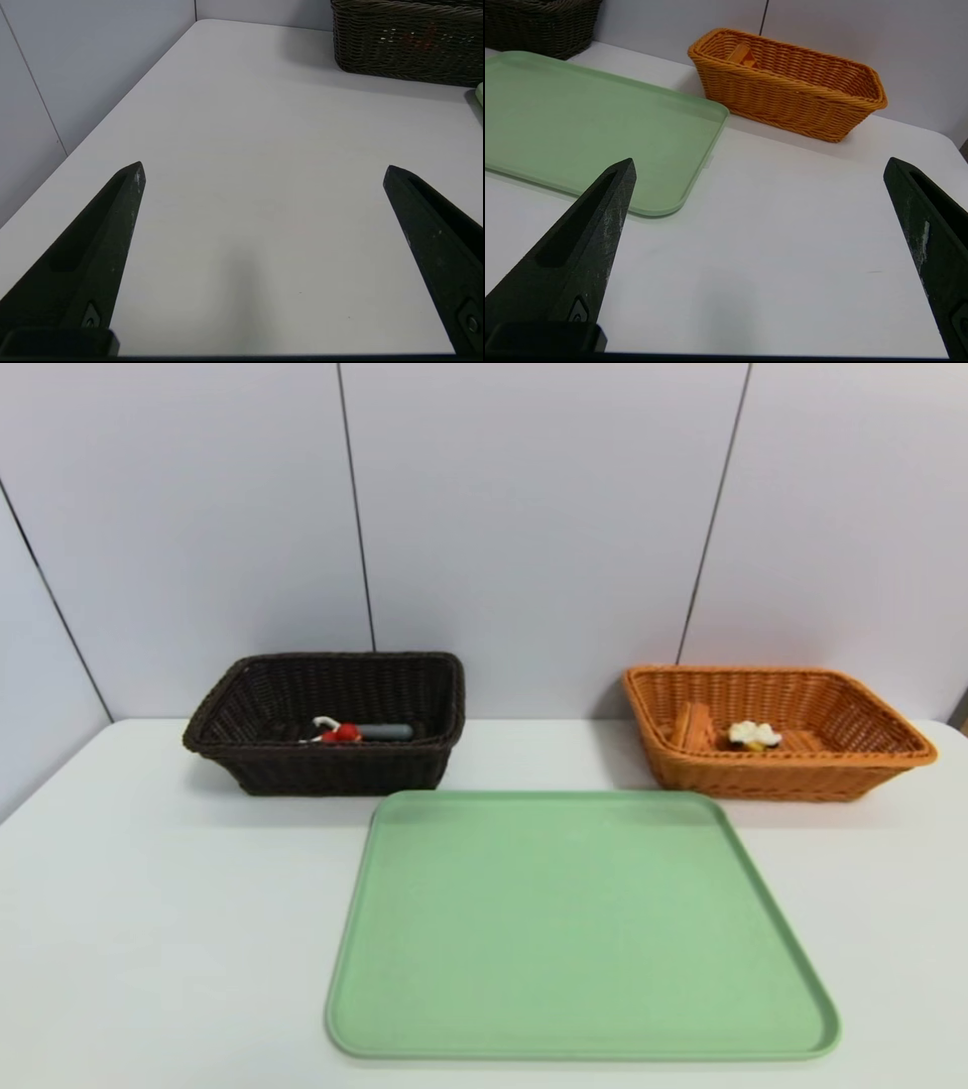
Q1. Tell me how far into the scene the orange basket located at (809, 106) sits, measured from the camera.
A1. 18 inches

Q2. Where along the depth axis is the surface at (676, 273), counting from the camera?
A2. 11 inches

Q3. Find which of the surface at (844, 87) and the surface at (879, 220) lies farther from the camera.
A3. the surface at (844, 87)

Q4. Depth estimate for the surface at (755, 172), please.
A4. 16 inches

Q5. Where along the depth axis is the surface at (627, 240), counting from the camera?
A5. 11 inches

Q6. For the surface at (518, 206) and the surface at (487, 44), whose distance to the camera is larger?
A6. the surface at (487, 44)

